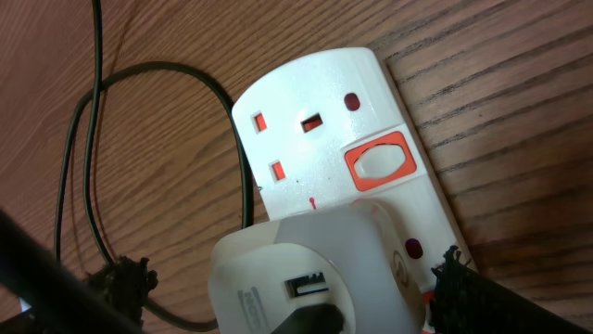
[request] Is the pointing axis of your fingers within 0.02 m of the small red light located at 350,98?
[reply] No
[request] Ignoring left-right and up-down, how far ahead of the fingers along the gripper's pointing direction is the small red light located at 350,98? Use meters.
[reply] 0.037 m
